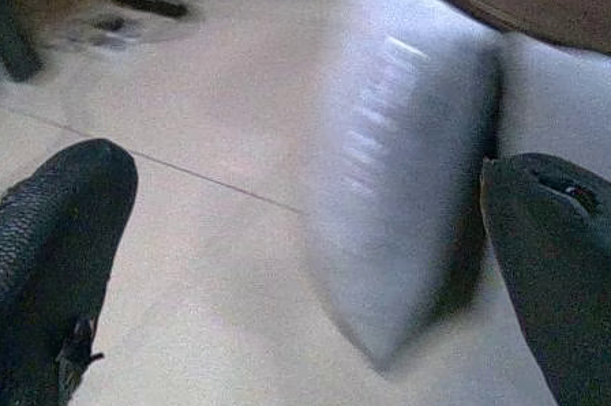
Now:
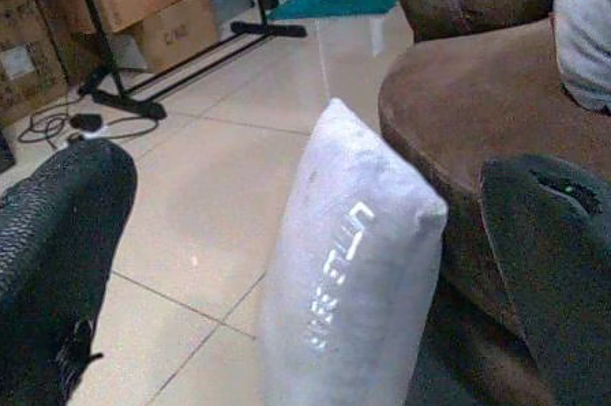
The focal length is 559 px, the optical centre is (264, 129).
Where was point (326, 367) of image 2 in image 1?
[369, 212]
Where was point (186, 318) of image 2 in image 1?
[225, 196]
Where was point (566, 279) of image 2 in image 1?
on the gripper
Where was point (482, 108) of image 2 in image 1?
out of view
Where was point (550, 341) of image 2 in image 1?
on the gripper
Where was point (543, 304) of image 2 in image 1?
on the gripper
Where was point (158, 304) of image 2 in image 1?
[198, 186]
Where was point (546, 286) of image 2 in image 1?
on the gripper
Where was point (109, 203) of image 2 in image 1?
on the gripper
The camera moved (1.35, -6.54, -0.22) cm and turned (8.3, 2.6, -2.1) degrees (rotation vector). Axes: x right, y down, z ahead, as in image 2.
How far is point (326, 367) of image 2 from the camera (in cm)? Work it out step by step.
Match in image 1: (369, 212)
Lens distortion: small
Without the rotation = (369, 212) rotated by (-8.3, -2.6, 2.1) degrees = (341, 300)
Parallax in y = 300 - 367 = -67 px
Pixels from centre = 300 - 129 = 171 px
Depth = (focal length × move down - pixels from centre × move ahead) / parallax = (559 × (-6.54) - 171 × (-0.22)) / (-67) = (-3655.86 - (-37.62)) / (-67) = -3618.24 / (-67) = 54.0 cm
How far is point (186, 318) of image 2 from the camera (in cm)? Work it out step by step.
Match in image 1: (225, 196)
Lens distortion: small
Without the rotation = (225, 196) rotated by (-8.3, -2.6, 2.1) degrees = (194, 279)
Parallax in y = 279 - 318 = -39 px
Pixels from centre = 279 - 129 = 150 px
Depth = (focal length × move down - pixels from centre × move ahead) / parallax = (559 × (-6.54) - 150 × (-0.22)) / (-39) = (-3655.86 - (-33)) / (-39) = -3622.86 / (-39) = 92.9 cm
